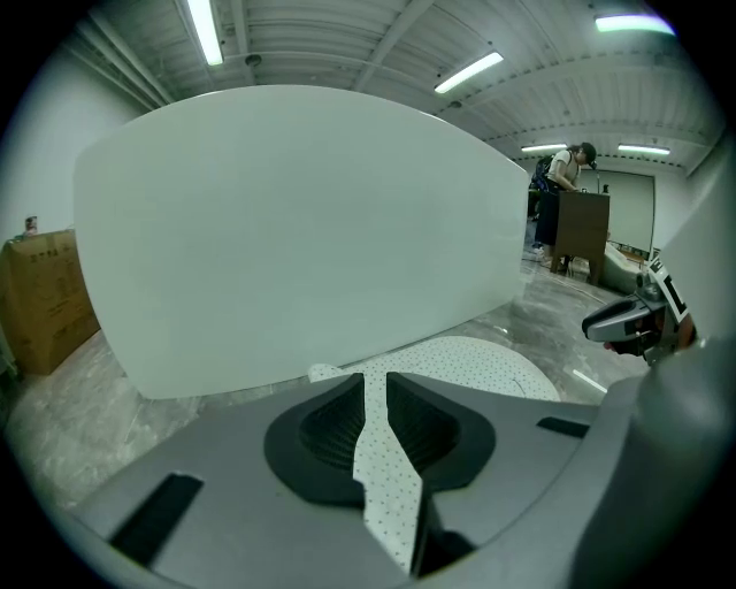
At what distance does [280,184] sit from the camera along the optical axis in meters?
0.23

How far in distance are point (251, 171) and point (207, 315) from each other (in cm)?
24.8

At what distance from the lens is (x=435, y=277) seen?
0.41m

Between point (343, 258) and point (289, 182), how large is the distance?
6.09 inches

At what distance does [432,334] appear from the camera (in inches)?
19.11

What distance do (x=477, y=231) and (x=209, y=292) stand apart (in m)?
0.63

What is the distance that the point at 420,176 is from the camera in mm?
310

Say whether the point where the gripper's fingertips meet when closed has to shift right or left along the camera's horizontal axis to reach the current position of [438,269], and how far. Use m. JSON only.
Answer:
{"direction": "right", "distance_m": 0.162}

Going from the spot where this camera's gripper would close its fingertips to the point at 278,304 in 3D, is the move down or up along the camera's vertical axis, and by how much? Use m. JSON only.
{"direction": "up", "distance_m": 0.033}

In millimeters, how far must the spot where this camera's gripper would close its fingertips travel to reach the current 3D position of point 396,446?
210

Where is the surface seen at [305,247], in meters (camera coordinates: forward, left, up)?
(0.274, 0.107, 0.074)

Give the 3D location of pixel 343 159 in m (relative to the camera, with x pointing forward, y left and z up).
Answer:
(0.247, 0.044, 0.223)

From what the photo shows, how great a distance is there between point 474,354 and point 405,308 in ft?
0.72

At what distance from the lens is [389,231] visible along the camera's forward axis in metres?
0.33

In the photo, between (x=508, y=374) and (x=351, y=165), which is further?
(x=508, y=374)

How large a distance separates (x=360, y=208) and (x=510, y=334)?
1.845 ft

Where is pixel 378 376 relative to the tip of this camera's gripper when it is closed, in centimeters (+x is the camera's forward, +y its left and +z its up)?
(24.0, -1.2, -12.7)

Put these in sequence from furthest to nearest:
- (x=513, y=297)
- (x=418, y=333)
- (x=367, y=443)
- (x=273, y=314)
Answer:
(x=513, y=297) > (x=418, y=333) > (x=273, y=314) > (x=367, y=443)

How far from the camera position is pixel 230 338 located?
0.870 ft

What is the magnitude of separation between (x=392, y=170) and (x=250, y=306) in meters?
0.35

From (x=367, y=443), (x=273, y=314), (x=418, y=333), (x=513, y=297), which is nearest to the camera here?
(x=367, y=443)

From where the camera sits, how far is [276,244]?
0.833 feet

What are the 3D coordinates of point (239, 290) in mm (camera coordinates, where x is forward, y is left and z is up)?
(250, 216, 3)

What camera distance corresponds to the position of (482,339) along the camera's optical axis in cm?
45.0

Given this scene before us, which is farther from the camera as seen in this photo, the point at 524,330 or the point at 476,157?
the point at 524,330

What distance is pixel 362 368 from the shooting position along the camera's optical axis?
37.4cm

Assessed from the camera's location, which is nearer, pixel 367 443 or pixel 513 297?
pixel 367 443
